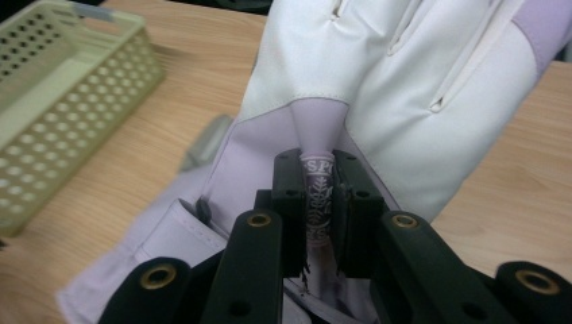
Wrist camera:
Q: Please compute the straight-line distance between the surface at (120, 105) and the surface at (294, 219). (in inches) No need to be exact.
A: 15 in
Q: Please compute the straight-line distance between the surface at (77, 84) and the surface at (374, 281). (in inches) No need to be exact.
A: 14 in
Q: Please compute the straight-line distance between the surface at (316, 100) and the surface at (161, 88). (in inches) No need to be exact.
A: 15 in
Q: Next: depth of the surface at (77, 84) minus depth of the surface at (316, 100). (in inches) No need to be exact.
A: 9 in
